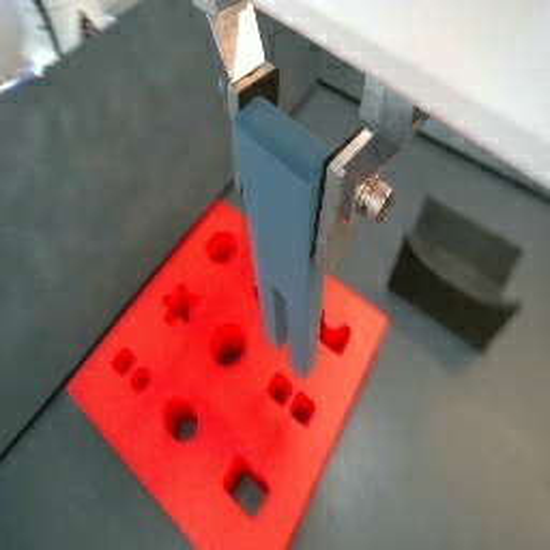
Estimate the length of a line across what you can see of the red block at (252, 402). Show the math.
True size ≈ 22.9 cm
Opposite edges: (127, 312), (327, 457)
Size in the image = √((327 - 127)² + (457 - 312)²) = 247 px
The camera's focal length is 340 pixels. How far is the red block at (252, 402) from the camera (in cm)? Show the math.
Distance = focal length · true size / size in the image = 340 · 22.9 / 247 = 31.5 cm
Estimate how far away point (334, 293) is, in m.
0.36
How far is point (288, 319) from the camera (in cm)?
19.1
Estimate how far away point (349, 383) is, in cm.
31.4
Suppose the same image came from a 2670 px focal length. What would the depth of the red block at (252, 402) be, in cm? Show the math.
Distance = focal length · true size / size in the image = 2670 · 22.9 / 247 = 247.5 cm
